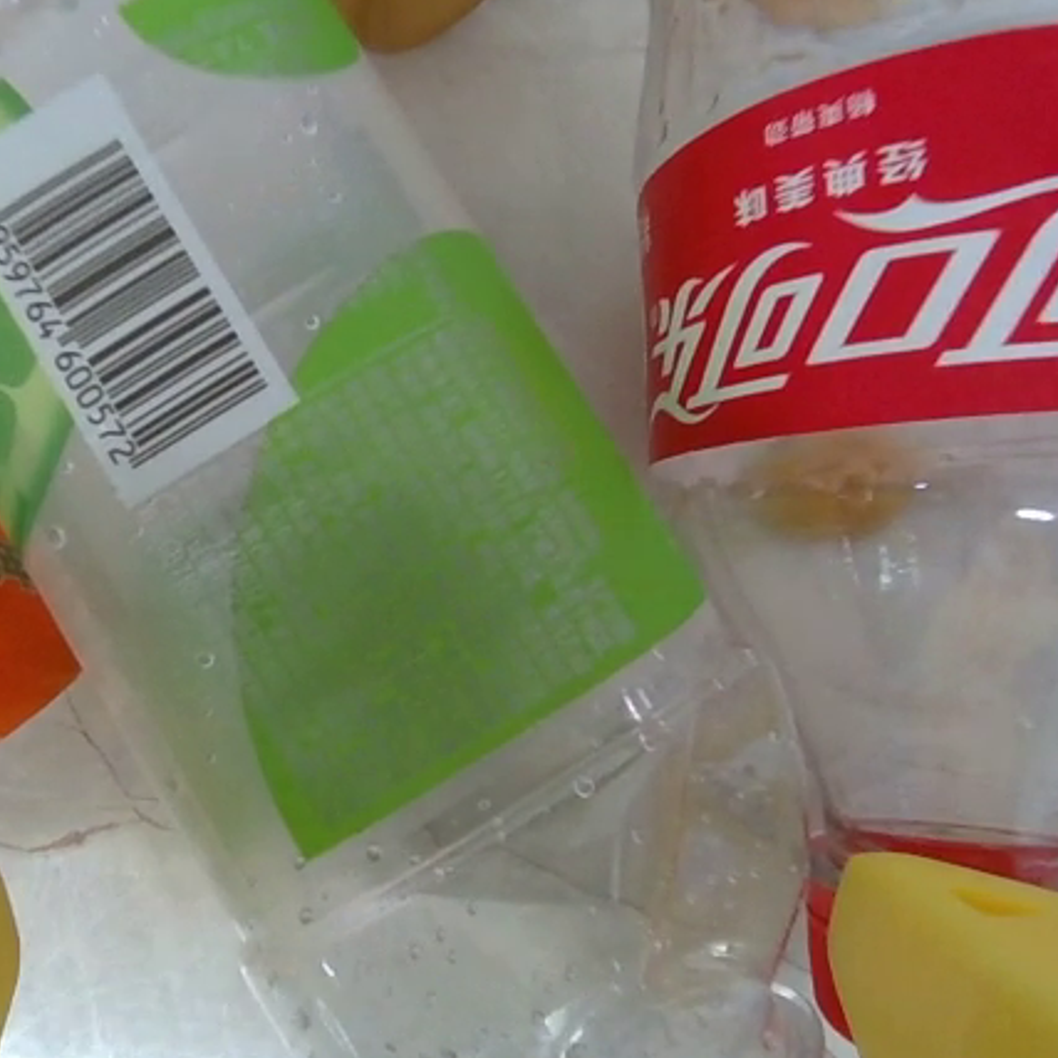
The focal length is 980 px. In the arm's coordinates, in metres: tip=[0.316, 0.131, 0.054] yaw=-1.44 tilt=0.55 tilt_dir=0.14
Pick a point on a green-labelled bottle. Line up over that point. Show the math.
Green-labelled bottle: pixel (439, 590)
Spot straight below the gripper: (420, 910)
Offset right in the image ≈ 0.002 m
Offset up in the image ≈ 0.030 m
Image right, in the arm's axes = (cos(yaw), sin(yaw)) = (cos(-1.44), sin(-1.44)) = (0.130, -0.991)
Image up, in the arm's axes = (-sin(yaw), cos(yaw)) = (0.991, 0.130)
Move = offset right × image right + offset up × image up = 0.002 × (0.130, -0.991) + 0.030 × (0.991, 0.130) = (0.030, 0.002) m
Target = tip + move = (0.316, 0.131) + (0.030, 0.002) = (0.346, 0.133) m
Distance to move = √(0.030² + 0.002²) = 0.030 m
Lined up to begin with (within 0.02 m)? 0.030 ≥ 0.02, so no
